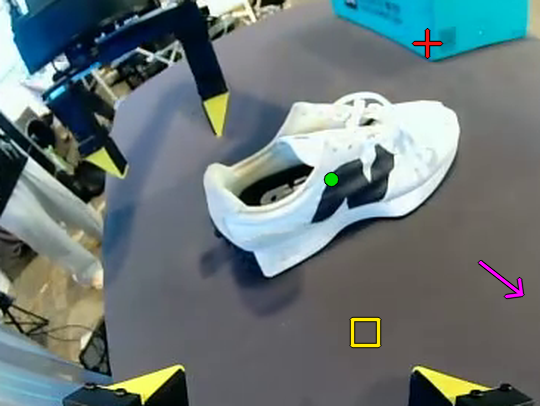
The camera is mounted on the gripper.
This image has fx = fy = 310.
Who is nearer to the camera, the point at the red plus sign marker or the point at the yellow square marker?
The point at the yellow square marker.
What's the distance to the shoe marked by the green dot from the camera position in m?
0.264 m.
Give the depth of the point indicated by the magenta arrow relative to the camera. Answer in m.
0.209 m.
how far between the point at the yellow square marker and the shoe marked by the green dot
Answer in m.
0.140 m.
